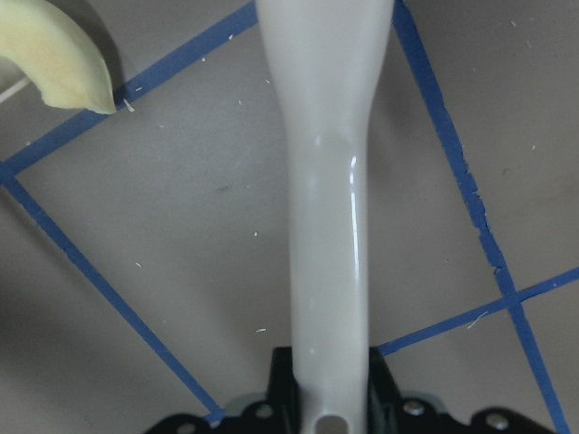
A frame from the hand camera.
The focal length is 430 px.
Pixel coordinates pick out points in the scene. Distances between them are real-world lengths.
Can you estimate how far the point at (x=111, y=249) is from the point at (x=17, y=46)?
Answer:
My estimate is 5.0 inches.
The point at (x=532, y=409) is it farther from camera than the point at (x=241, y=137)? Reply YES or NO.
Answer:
YES.
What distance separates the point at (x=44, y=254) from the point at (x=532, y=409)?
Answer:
Estimated: 15.0 inches.
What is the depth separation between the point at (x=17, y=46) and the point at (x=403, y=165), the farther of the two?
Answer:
1.9 inches, approximately.
